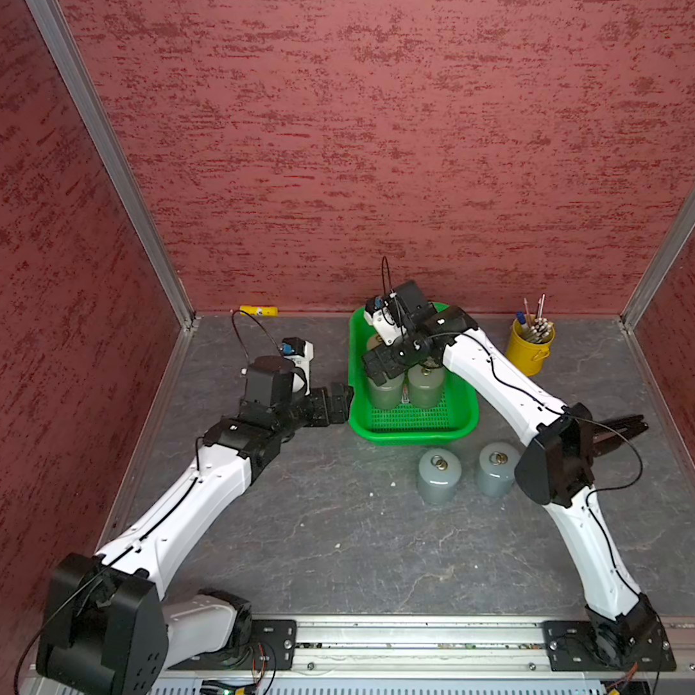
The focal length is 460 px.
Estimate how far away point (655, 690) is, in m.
0.712
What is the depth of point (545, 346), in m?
1.047
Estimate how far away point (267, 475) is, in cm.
94.9
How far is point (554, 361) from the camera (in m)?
1.145
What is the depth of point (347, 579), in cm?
82.4
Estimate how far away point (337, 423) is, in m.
0.758
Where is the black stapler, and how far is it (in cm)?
(624, 427), 99.8 cm
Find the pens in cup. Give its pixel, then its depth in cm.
(537, 329), 97.7 cm
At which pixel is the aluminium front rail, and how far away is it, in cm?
(364, 643), 76.8 cm
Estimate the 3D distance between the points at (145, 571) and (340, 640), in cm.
45.9
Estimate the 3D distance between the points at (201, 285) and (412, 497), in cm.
75.7
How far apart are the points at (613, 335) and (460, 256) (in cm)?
46.0
